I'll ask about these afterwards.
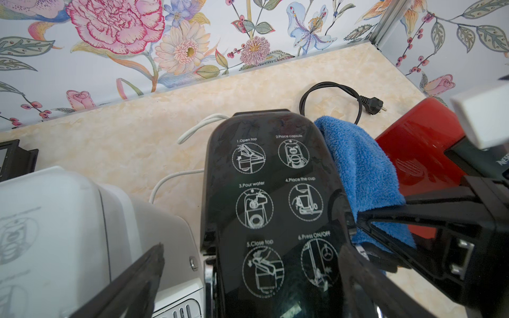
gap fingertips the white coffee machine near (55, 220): 0.115 m
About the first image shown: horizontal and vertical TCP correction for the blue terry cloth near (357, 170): Right: 0.095 m; up: 0.004 m
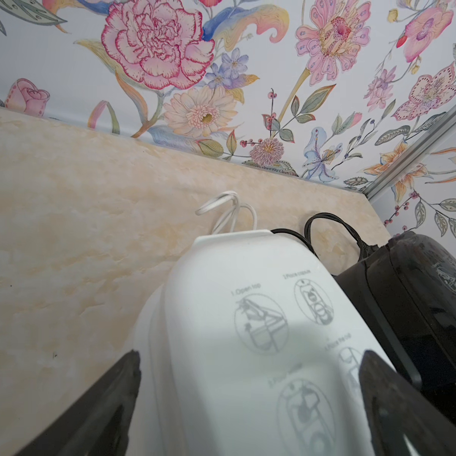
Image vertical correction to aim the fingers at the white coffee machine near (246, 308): Up
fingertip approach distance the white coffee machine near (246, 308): 0.015 m
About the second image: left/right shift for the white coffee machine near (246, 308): Left: 0.002 m
